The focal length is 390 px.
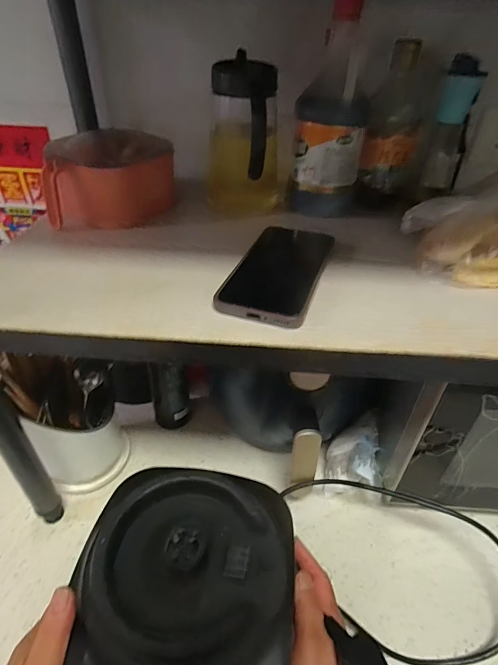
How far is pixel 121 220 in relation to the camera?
1.500 ft

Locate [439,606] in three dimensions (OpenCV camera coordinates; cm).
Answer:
(22.3, 32.1, 46.0)

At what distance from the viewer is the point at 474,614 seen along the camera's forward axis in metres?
0.453

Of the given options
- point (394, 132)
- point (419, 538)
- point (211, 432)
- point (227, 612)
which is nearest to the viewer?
point (227, 612)

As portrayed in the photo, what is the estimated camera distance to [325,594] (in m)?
0.333

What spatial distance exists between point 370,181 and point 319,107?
115 mm

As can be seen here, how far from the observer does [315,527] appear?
0.525 m

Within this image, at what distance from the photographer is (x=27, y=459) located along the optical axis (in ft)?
1.482

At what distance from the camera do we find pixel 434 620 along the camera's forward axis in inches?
17.64

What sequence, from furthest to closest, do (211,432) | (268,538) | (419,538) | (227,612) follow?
(211,432) > (419,538) > (268,538) > (227,612)

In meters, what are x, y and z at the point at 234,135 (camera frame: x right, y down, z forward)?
(-0.017, -0.232, 0.463)

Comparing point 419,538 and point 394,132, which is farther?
point 419,538

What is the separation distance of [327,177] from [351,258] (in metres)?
0.120

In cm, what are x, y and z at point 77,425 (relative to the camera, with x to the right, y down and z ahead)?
(-23.7, 12.8, 54.2)

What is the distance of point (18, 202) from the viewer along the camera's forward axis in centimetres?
65.9

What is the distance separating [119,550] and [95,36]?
59.9cm

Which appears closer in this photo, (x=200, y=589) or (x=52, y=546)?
(x=200, y=589)

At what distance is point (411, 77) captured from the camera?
45.1 cm

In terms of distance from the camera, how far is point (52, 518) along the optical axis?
0.520 meters

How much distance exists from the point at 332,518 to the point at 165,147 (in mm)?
524

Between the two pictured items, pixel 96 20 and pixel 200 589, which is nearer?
pixel 200 589

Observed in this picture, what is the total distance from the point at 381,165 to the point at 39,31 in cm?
56.7

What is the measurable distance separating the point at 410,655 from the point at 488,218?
462 mm
